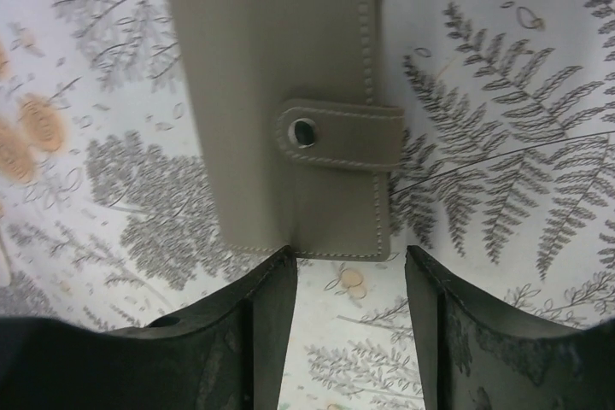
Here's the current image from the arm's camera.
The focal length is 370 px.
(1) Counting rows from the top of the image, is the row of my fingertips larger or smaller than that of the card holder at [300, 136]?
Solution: larger
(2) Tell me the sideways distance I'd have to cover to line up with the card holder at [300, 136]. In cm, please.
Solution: left 1.7
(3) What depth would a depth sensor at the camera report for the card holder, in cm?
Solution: 12.5
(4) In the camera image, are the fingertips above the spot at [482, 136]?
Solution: no
